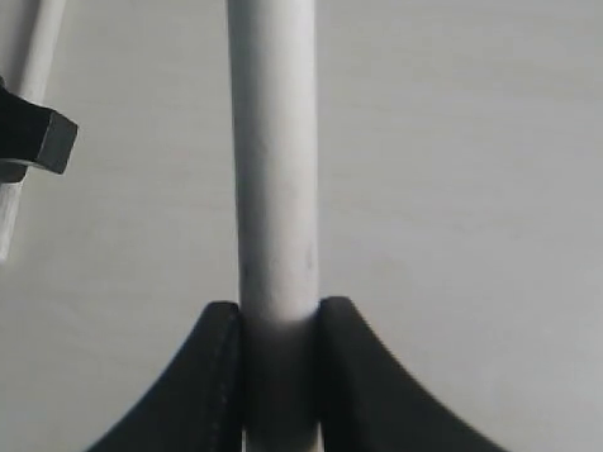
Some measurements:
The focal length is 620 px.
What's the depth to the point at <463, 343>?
34.1 centimeters

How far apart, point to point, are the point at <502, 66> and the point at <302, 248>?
32.5 centimeters

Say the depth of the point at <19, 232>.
33.0 centimeters

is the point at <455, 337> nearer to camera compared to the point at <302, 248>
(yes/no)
no

